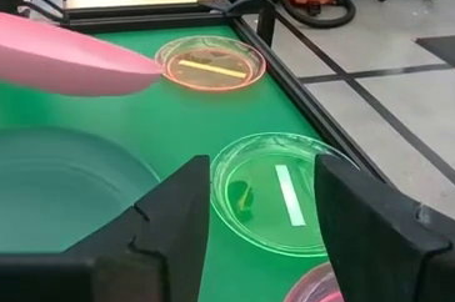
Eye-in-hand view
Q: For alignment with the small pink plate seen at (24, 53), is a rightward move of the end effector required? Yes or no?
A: no
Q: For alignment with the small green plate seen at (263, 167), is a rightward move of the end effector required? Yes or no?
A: yes
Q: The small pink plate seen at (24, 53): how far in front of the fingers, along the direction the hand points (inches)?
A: about 5.7 inches
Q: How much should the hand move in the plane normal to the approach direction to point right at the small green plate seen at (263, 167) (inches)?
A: right: 1.3 inches, then down: 6.1 inches
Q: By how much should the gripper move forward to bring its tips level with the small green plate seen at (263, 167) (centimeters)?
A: about 26.9 centimeters
